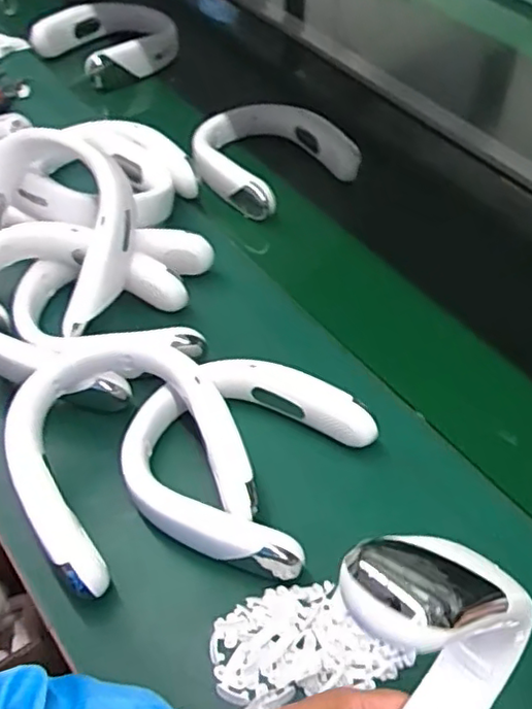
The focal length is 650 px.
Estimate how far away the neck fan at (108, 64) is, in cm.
103.3
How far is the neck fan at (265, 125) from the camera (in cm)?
92.7
